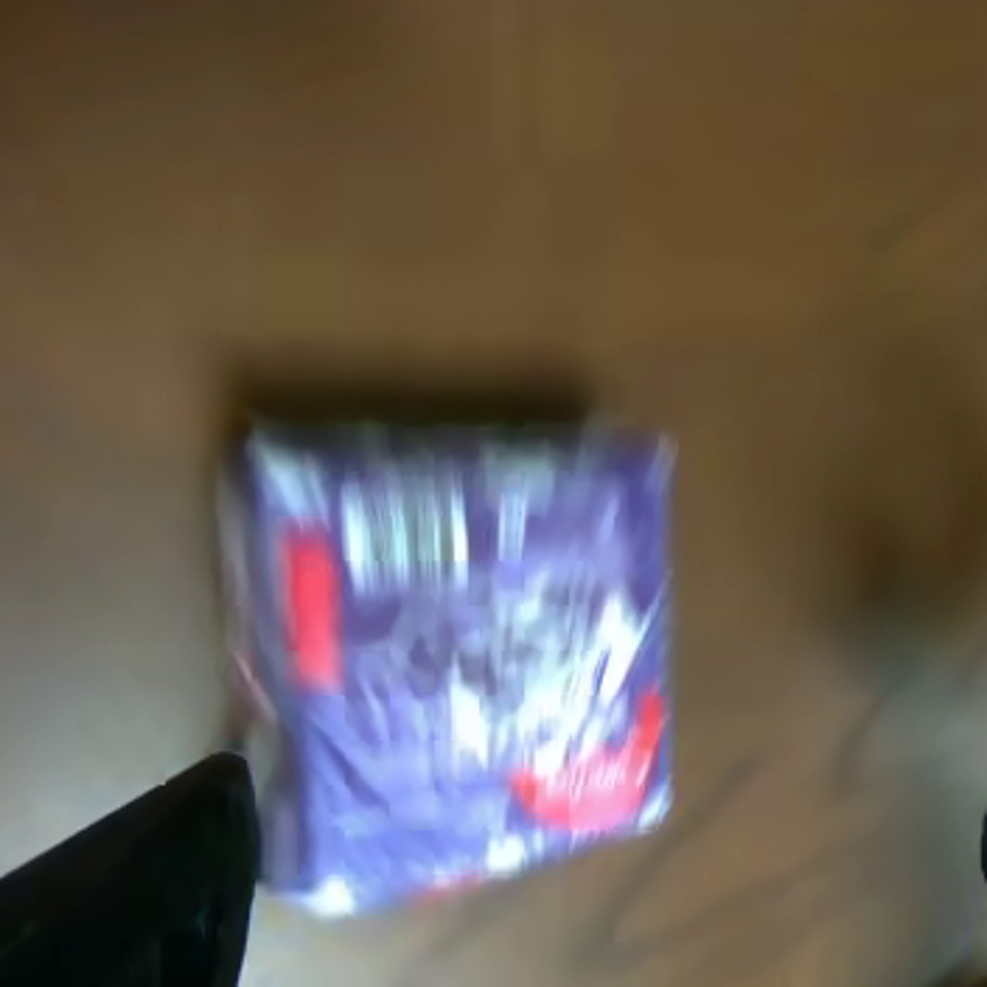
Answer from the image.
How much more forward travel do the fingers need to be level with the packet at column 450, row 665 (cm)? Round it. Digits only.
14
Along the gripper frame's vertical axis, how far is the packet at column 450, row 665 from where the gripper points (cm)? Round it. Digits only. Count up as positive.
-9
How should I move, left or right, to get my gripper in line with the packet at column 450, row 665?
left
